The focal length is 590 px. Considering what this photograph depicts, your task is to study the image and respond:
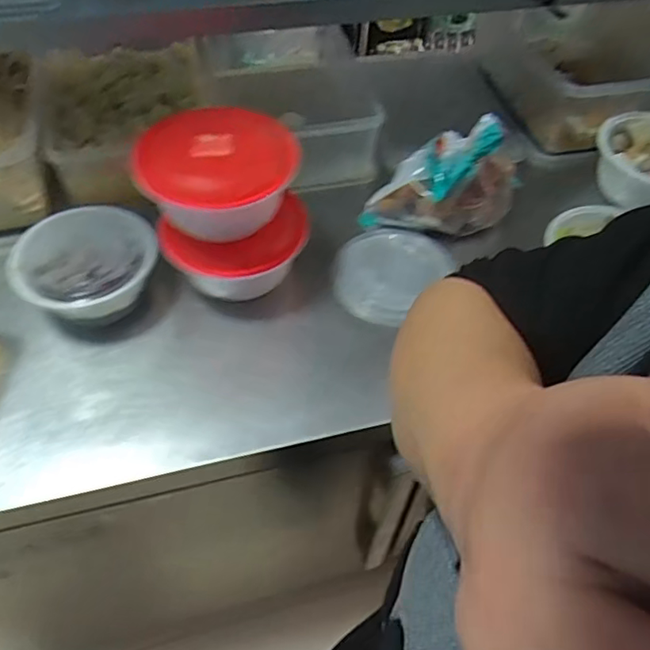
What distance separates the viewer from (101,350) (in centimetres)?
74.3

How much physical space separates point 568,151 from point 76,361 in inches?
32.16

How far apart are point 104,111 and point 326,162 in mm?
382

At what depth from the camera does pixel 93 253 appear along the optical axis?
0.734 metres

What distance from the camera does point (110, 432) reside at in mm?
669

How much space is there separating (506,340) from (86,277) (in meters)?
0.583

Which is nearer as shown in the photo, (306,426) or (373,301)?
(306,426)

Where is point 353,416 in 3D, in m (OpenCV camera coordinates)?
(0.034, 0.107, 0.694)

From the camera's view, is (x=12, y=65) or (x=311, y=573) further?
(x=311, y=573)

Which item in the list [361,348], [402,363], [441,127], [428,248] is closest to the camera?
[402,363]

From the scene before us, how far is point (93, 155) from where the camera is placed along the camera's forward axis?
2.737 feet

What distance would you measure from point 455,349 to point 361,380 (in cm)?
46.9

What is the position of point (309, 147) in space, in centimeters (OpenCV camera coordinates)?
(-2.2, -25.7, 85.6)

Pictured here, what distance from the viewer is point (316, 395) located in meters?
0.715

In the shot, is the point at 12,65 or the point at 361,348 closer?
the point at 361,348

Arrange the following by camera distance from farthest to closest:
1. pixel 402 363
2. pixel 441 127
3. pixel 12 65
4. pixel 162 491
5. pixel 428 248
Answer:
1. pixel 441 127
2. pixel 12 65
3. pixel 428 248
4. pixel 162 491
5. pixel 402 363

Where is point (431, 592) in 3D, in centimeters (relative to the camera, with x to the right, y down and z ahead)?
(5.0, 12.5, 27.7)

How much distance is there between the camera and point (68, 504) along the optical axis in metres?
0.633

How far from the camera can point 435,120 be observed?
3.605 feet

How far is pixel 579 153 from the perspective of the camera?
965mm

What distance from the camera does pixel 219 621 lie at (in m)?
1.265

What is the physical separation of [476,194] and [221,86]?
1.880 ft

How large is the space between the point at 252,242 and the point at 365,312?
0.584 ft
